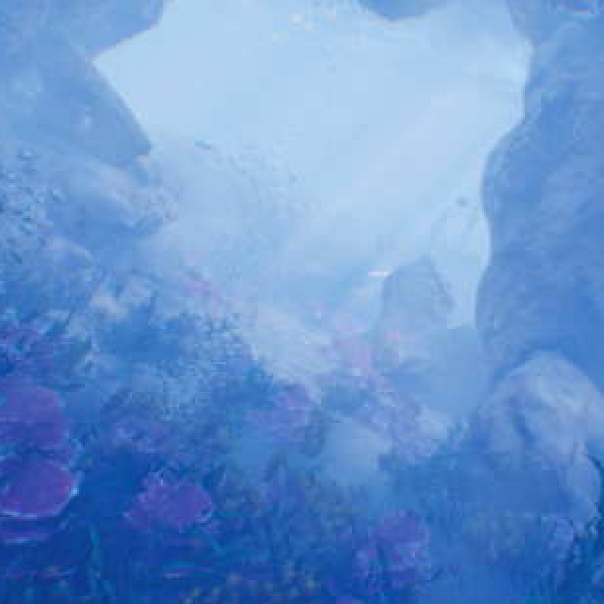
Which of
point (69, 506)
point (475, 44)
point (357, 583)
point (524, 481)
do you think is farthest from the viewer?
point (475, 44)

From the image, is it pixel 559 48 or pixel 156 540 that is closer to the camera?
pixel 156 540

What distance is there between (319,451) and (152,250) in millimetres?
9465

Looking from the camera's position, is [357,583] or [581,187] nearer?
[357,583]

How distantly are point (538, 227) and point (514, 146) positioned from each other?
2.91 metres

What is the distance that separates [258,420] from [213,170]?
20212 mm

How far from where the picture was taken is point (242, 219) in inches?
1164

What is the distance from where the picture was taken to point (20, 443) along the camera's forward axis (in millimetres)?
7972

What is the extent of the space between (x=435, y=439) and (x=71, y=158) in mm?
11081

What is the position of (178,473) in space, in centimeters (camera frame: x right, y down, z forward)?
(-179, 261, 965)

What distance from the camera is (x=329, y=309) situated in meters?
26.0

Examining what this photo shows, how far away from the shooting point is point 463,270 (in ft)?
120

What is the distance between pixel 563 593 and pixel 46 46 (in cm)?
1614

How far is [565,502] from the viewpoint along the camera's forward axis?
10988 millimetres

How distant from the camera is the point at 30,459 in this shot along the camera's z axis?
7.59 meters

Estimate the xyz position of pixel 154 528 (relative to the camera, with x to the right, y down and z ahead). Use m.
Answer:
(-1.77, 2.84, 7.95)

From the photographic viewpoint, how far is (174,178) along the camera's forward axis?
750 inches

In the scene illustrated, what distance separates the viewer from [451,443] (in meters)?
14.6

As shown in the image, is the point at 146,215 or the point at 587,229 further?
the point at 146,215

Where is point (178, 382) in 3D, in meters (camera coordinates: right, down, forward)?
(-2.49, 1.76, 13.68)

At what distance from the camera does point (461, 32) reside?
30.6m

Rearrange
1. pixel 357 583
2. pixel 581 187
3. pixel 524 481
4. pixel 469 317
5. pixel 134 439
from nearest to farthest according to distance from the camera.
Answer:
1. pixel 357 583
2. pixel 134 439
3. pixel 524 481
4. pixel 581 187
5. pixel 469 317

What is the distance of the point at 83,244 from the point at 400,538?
36.4 ft
